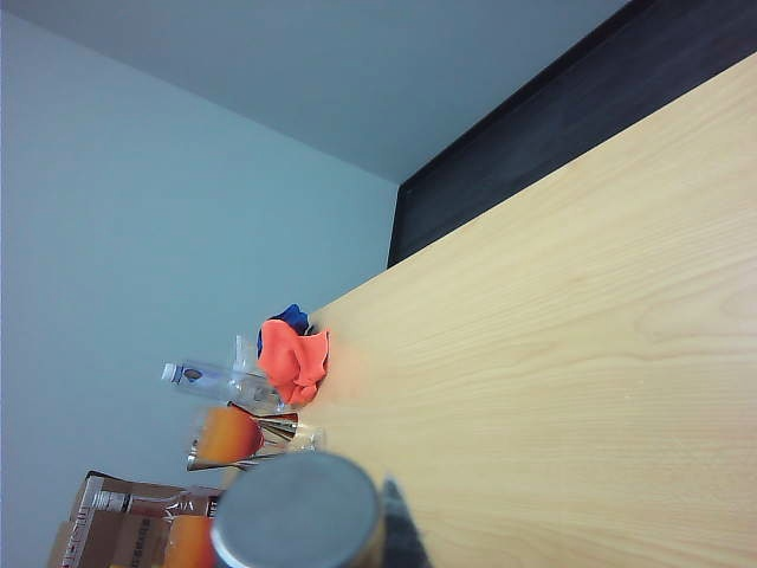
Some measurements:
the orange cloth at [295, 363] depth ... 96.0 cm
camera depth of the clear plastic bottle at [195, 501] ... 97.0 cm
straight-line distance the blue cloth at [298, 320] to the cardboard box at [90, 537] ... 51.7 cm
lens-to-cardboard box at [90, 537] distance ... 93.9 cm
